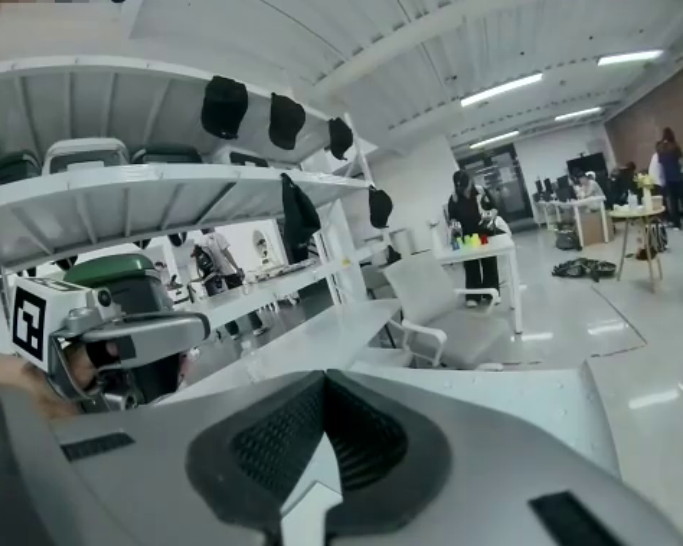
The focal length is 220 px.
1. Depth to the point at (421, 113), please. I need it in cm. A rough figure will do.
It's 312 cm away.
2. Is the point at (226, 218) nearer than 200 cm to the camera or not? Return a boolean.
true
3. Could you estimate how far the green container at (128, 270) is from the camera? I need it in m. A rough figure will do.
The camera is 0.44 m from the green container at (128, 270).
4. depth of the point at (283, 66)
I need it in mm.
About 1536 mm from the camera.
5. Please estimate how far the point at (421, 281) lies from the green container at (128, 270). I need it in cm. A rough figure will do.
~140 cm
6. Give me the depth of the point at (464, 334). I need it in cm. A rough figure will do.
About 111 cm.
